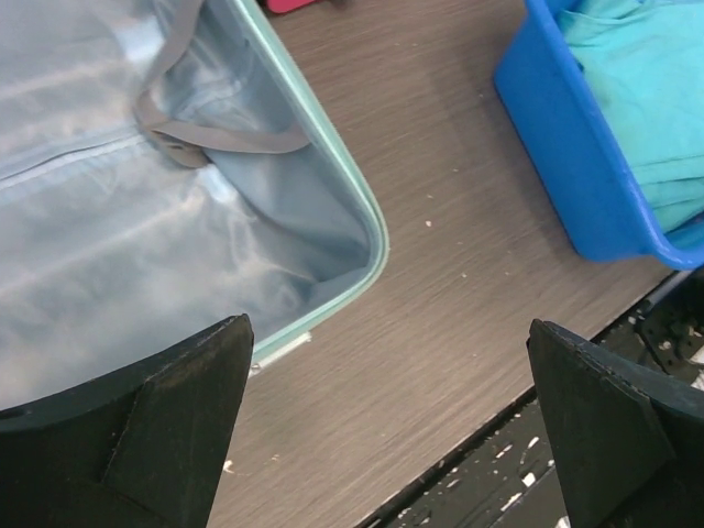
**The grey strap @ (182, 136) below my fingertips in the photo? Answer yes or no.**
No.

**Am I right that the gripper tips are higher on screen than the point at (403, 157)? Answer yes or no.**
No.

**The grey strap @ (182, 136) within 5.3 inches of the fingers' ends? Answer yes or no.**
No.

